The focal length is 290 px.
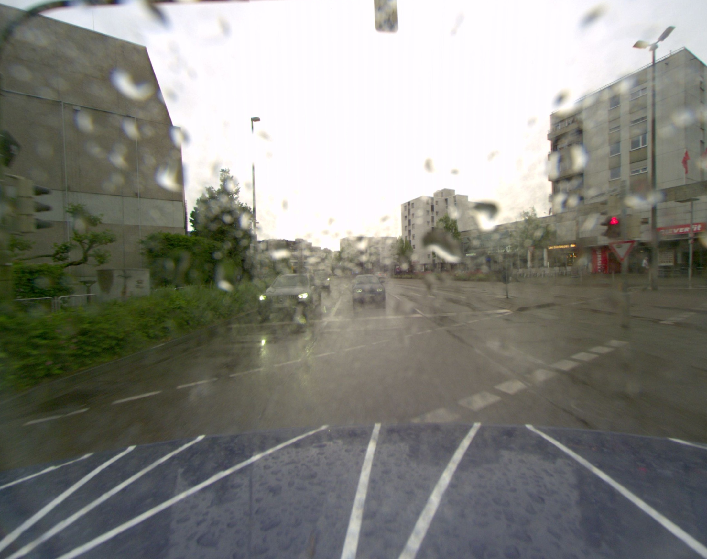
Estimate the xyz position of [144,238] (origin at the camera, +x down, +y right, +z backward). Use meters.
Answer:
(-2.49, -12.35, -18.83)

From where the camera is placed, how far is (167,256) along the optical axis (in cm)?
1630

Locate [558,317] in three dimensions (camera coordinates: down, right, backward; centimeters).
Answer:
(120, 658, -883)

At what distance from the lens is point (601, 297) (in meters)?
12.9

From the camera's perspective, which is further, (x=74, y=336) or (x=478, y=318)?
(x=478, y=318)

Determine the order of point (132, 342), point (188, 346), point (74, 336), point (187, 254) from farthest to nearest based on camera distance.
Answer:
point (187, 254)
point (188, 346)
point (132, 342)
point (74, 336)

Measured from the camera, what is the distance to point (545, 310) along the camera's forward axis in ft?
33.5

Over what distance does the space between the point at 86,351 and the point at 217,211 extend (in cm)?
2814

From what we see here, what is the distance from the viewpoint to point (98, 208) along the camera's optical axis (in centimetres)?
1791

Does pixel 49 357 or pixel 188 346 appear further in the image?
pixel 188 346

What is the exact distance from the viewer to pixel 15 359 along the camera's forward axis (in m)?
4.50

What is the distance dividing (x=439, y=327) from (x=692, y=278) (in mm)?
25621

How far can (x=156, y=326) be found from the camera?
7417mm

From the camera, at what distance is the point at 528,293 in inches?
640

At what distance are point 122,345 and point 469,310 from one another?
417 inches

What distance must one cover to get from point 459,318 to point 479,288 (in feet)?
42.0

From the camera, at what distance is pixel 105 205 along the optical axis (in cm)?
1803

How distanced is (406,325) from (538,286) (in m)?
16.5

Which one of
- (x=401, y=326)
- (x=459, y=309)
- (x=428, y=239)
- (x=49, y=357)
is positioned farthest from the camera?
(x=428, y=239)

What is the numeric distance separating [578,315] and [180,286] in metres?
18.9

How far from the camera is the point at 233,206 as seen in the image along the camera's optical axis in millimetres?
30601

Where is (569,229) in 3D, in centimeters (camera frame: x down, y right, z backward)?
(-617, 2674, -3381)

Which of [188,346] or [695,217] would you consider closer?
[188,346]
